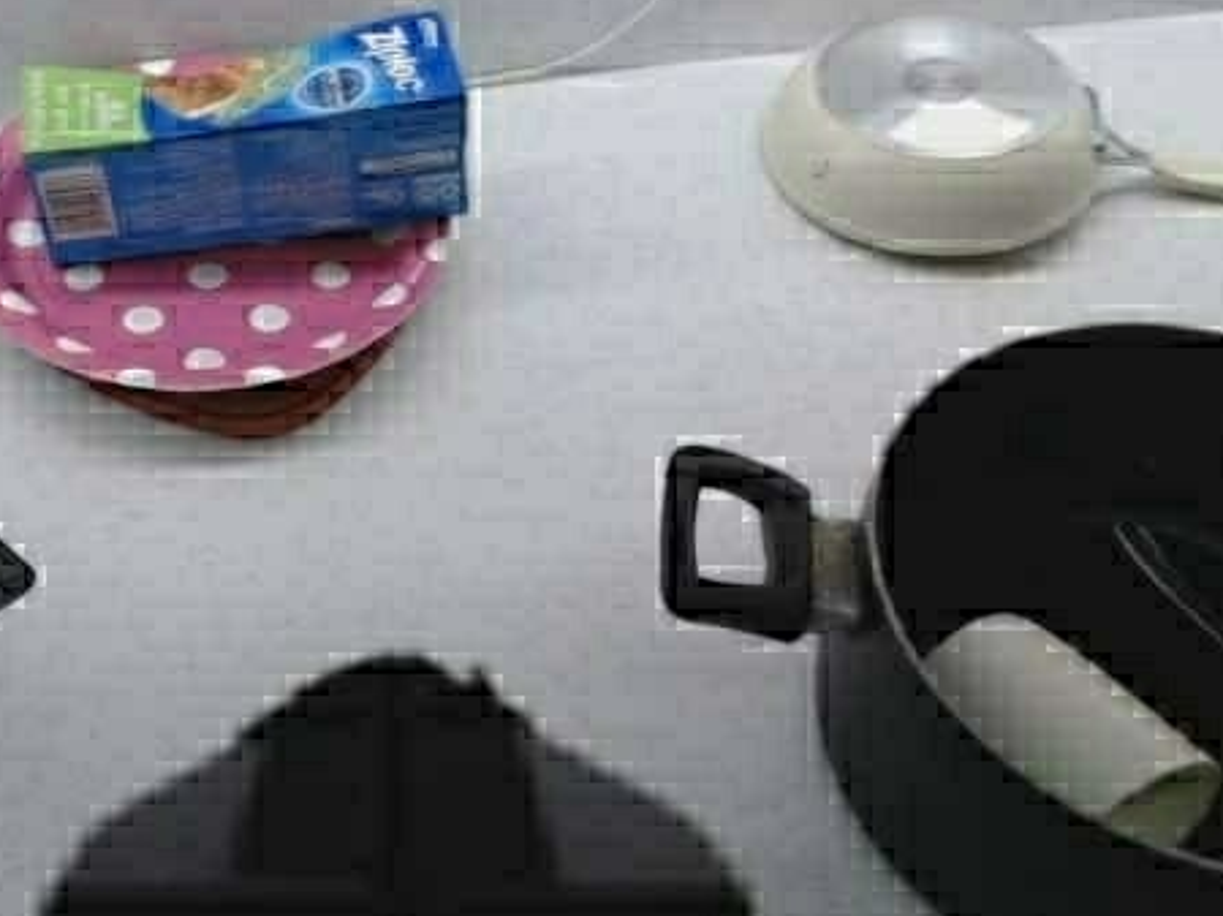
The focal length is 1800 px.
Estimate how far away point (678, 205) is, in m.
0.794
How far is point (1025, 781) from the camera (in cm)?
51.3
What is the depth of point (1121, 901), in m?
0.527
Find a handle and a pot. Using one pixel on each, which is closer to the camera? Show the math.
Handle: at (775, 607), depth ~ 56.5 cm
Pot: at (1083, 479), depth ~ 66.9 cm
Compare the depths: 56.5 < 66.9
Closer to the camera: handle
